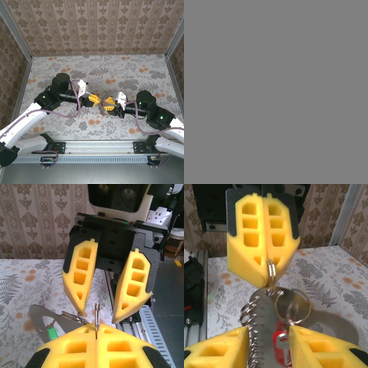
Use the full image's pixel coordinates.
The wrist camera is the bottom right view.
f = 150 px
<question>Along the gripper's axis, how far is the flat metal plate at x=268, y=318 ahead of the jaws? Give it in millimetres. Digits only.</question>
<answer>11</answer>
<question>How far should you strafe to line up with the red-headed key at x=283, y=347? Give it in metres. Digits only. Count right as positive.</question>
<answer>0.010</answer>
